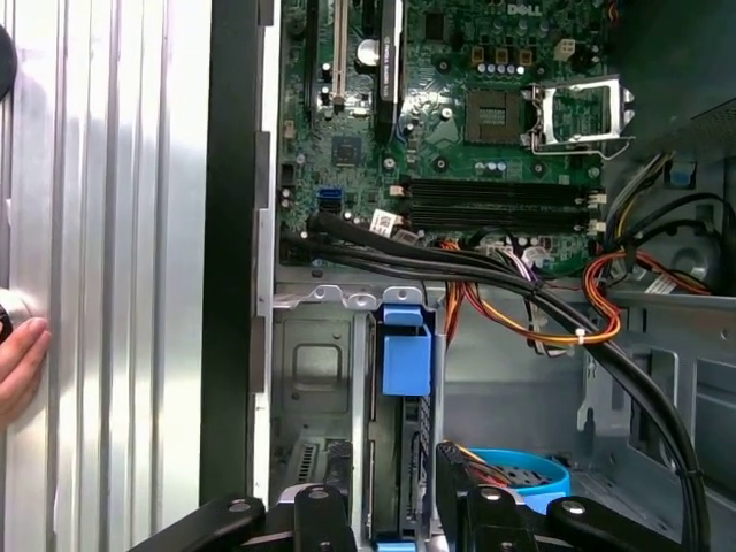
**At what distance from the camera does the metal drive cage located at column 312, row 368 appear, in inches? Round it. Leave out the unit.**
14

**From this vantage point, how far off is the spot at column 666, row 274, in inches? Round it. Leave out the unit.**
12

**which one is more distant the disk located at column 403, row 454 or the green motherboard located at column 460, row 115**
green motherboard

